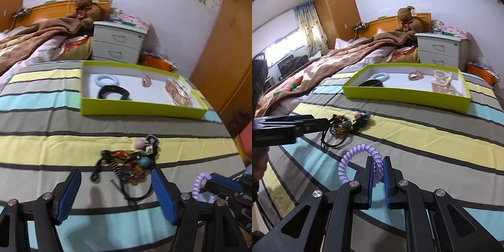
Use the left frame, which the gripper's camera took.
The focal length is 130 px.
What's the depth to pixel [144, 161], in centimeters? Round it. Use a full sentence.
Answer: The z-distance from the camera to pixel [144, 161] is 15 centimeters.
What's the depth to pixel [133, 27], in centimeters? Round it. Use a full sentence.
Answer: The z-distance from the camera to pixel [133, 27] is 81 centimeters.
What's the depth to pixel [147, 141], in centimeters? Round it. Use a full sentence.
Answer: The z-distance from the camera to pixel [147, 141] is 17 centimeters.
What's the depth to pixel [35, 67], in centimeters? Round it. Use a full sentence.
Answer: The z-distance from the camera to pixel [35, 67] is 27 centimeters.
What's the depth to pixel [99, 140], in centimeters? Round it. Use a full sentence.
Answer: The z-distance from the camera to pixel [99, 140] is 17 centimeters.
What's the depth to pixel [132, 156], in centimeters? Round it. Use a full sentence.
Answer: The z-distance from the camera to pixel [132, 156] is 15 centimeters.
